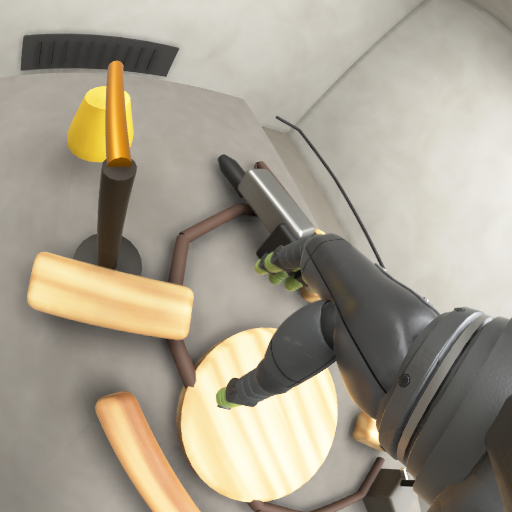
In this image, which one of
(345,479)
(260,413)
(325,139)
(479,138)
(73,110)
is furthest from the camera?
(325,139)

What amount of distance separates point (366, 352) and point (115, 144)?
0.646 feet

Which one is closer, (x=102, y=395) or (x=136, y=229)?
(x=102, y=395)

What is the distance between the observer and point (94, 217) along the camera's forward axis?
11.99 inches

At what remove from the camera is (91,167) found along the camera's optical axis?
33.0cm

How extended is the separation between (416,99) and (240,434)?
8.037 ft

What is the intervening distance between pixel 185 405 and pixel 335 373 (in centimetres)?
30.6

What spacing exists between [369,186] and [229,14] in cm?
185.7

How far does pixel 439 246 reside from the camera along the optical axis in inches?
63.88

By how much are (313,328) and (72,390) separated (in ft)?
0.94

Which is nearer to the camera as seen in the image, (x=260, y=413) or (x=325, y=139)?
(x=260, y=413)

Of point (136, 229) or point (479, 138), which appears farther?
point (479, 138)

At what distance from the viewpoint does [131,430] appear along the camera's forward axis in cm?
18.1

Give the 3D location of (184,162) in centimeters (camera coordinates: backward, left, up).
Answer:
(-45.3, 14.3, 18.8)

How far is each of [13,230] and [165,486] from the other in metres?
0.37

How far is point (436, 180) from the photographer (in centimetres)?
155.1

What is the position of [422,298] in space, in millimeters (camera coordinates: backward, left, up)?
(-73, -60, -15)

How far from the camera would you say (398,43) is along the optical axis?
1.40 m

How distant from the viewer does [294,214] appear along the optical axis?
39.7cm

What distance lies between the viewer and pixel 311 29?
1.35 m

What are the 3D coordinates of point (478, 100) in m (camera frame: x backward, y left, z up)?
(-1.072, -1.765, 1.233)

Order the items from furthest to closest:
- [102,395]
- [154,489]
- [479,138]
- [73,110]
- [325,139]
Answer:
[325,139]
[479,138]
[73,110]
[102,395]
[154,489]

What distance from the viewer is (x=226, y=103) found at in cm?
66.2
